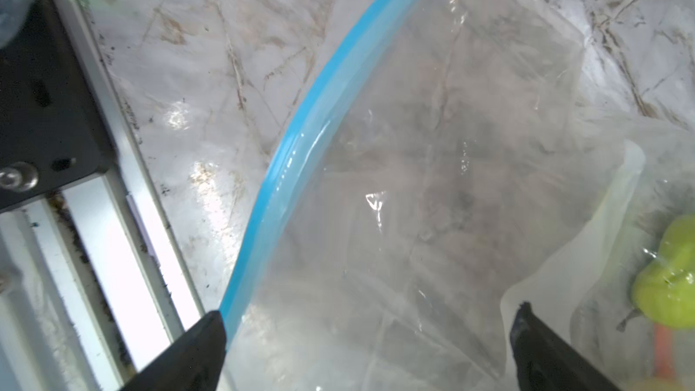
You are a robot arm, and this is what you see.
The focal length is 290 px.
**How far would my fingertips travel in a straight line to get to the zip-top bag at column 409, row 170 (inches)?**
approximately 4.1 in

